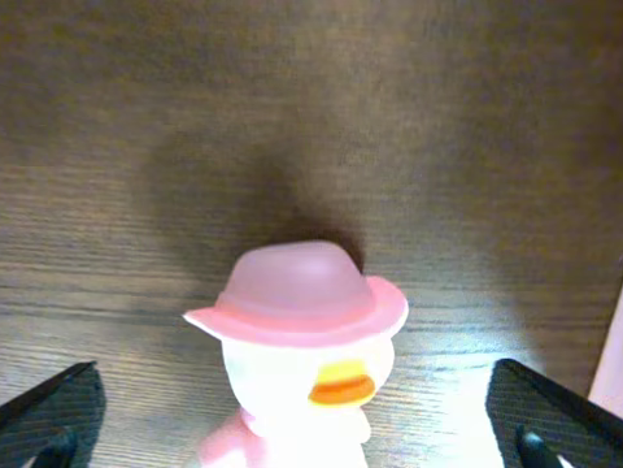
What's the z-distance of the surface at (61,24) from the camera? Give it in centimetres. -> Depth: 14 cm.
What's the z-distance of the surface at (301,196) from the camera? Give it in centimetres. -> Depth: 15 cm.
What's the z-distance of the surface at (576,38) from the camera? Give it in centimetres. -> Depth: 14 cm.
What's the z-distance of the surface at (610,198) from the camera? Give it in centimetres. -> Depth: 15 cm.
